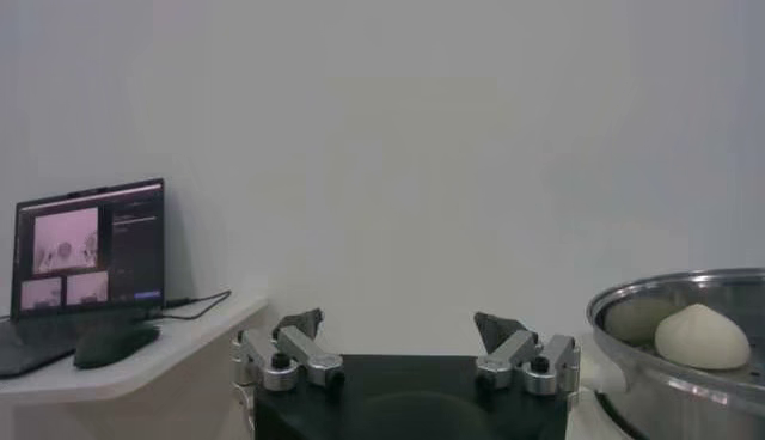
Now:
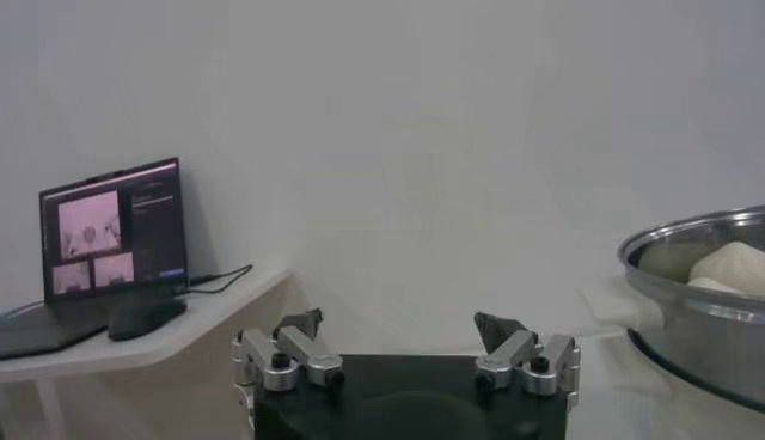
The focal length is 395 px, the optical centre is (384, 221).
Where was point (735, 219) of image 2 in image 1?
[696, 281]
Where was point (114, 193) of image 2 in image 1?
[95, 209]
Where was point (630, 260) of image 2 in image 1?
[597, 318]
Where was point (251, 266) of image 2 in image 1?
[230, 291]
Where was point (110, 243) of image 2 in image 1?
[86, 260]
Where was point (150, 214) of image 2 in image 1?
[130, 232]
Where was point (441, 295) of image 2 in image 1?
[418, 332]
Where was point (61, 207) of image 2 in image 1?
[38, 220]
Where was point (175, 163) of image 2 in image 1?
[160, 184]
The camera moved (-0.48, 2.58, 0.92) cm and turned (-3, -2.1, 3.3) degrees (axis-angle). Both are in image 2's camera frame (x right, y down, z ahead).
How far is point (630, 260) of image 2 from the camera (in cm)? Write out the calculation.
Same point in image 1: (597, 318)
Lens distortion: small
With the camera's turn undone = (597, 318) rotated by (3, 2.1, -3.3) degrees = (618, 285)
Disparity in y = 285 - 260 = 25 px
Pixels from centre = 285 - 221 = 64 px
Depth = (focal length * move down - pixels from centre * move ahead) / disparity = (395 * 2.58 - 64 * 0.92) / 25 = (1019.1 - 58.88) / 25 = 960.22 / 25 = 38.4 cm
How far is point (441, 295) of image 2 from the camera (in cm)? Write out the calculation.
Same point in image 1: (418, 332)
Lens distortion: small
With the camera's turn undone = (418, 332) rotated by (3, 2.1, -3.3) degrees = (438, 308)
Disparity in y = 308 - 295 = 13 px
Pixels from centre = 308 - 221 = 87 px
Depth = (focal length * move down - pixels from centre * move ahead) / disparity = (395 * 2.58 - 87 * 0.92) / 13 = (1019.1 - 80.04) / 13 = 939.06 / 13 = 72.2 cm
